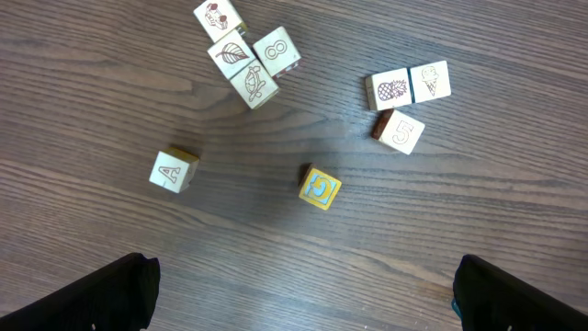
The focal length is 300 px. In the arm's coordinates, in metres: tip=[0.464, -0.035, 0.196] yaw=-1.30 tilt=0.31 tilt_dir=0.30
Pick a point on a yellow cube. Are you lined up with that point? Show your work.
Yellow cube: pixel (322, 185)
Going straight down, the gripper lands at: (296, 170)
Error right in the image: about 0.024 m
Error up in the image: about -0.008 m
Image right, in the arm's axes = (cos(yaw), sin(yaw)) = (cos(-1.30), sin(-1.30)) = (0.267, -0.964)
Image up, in the arm's axes = (-sin(yaw), cos(yaw)) = (0.964, 0.267)
Move = error right * image right + error up * image up = 0.024 * (0.267, -0.964) + (-0.008) * (0.964, 0.267) = (-0.001, -0.025) m
Goal = tip + move = (0.464, -0.035) + (-0.001, -0.025) = (0.463, -0.060) m
Distance to move = sqrt((-0.001)^2 + (-0.025)^2) = 0.025 m
Lined up (within 0.02 m)? 0.025 >= 0.02, so no
